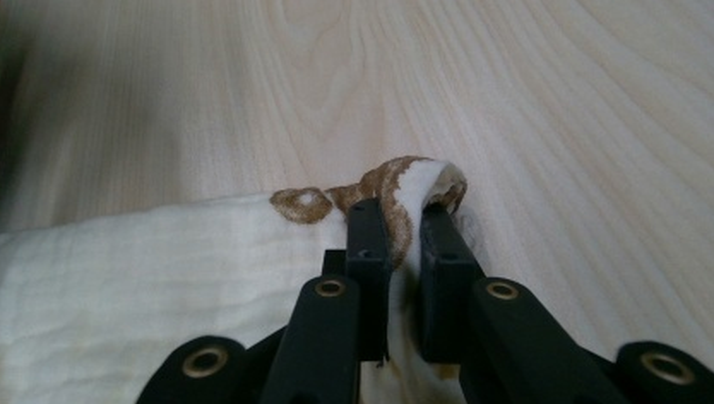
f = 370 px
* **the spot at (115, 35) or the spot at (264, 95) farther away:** the spot at (115, 35)
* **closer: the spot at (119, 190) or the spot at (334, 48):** the spot at (119, 190)
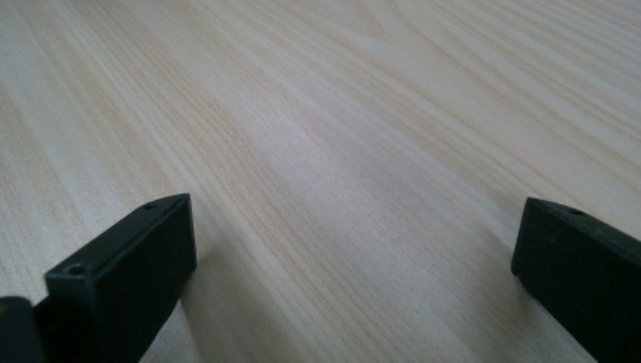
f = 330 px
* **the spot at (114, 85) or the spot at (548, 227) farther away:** the spot at (114, 85)
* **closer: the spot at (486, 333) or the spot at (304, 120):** the spot at (486, 333)
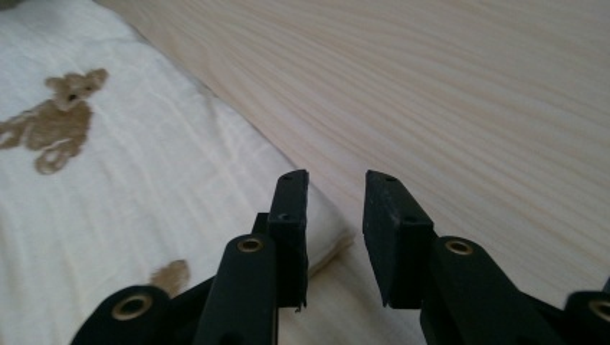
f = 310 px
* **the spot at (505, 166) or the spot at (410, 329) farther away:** the spot at (505, 166)
